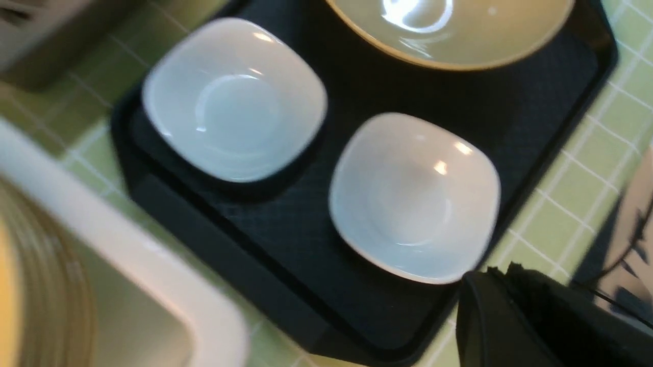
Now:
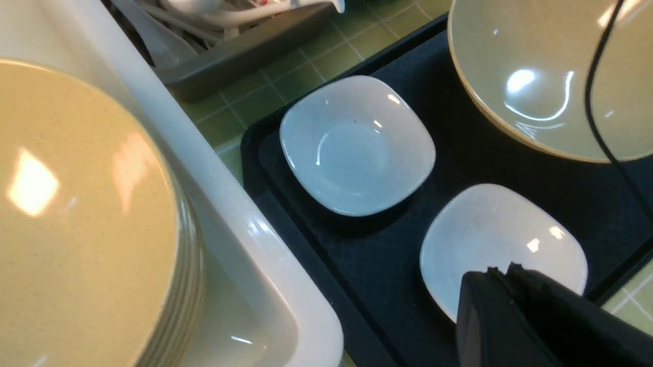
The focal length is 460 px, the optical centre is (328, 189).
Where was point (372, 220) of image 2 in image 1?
[275, 180]
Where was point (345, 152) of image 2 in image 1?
[229, 111]
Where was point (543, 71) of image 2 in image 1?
out of view
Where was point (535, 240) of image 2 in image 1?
[441, 163]
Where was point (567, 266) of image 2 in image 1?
[477, 181]
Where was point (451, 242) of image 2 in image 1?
[361, 184]
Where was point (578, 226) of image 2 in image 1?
[484, 136]
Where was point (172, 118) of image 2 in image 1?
out of view
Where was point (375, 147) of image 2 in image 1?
[262, 98]
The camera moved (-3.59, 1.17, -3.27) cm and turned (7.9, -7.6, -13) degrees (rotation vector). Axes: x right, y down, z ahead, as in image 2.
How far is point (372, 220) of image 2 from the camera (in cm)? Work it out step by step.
Match in image 1: (275, 180)
Lens distortion: small
Corrected for the turn = (275, 180) rotated by (-7.9, 7.6, 13) degrees = (332, 238)
Disparity in x = 332 - 372 = -40 px
Pixels from centre = 332 - 328 = 4 px
Depth = (focal length · move right - pixels from centre · move ahead) / disparity = (460 · (-3.59) - 4 · (-3.27)) / (-40) = (-1651.4 - (-13.08)) / (-40) = -1638.32 / (-40) = 41.0 cm
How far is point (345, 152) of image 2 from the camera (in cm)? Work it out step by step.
Match in image 1: (229, 111)
Lens distortion: small
Corrected for the turn = (229, 111) rotated by (-7.9, 7.6, 13) degrees = (304, 163)
Disparity in x = 304 - 345 = -41 px
Pixels from centre = 304 - 328 = -24 px
Depth = (focal length · move right - pixels from centre · move ahead) / disparity = (460 · (-3.59) - (-24) · (-3.27)) / (-41) = (-1651.4 - 78.48) / (-41) = -1729.88 / (-41) = 42.2 cm
